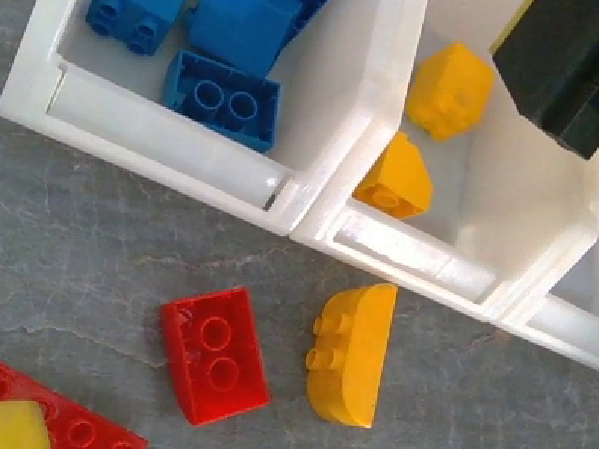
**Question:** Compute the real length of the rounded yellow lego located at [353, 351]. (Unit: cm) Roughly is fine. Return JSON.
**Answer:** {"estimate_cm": 6}

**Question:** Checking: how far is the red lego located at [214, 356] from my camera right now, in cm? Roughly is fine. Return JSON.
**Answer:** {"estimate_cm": 23}

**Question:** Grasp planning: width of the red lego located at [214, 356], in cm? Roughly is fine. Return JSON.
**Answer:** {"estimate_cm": 4}

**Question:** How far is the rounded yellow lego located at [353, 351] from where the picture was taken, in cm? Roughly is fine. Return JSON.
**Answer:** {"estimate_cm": 25}

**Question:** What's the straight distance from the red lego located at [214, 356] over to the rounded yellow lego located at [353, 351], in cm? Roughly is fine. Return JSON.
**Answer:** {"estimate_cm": 6}

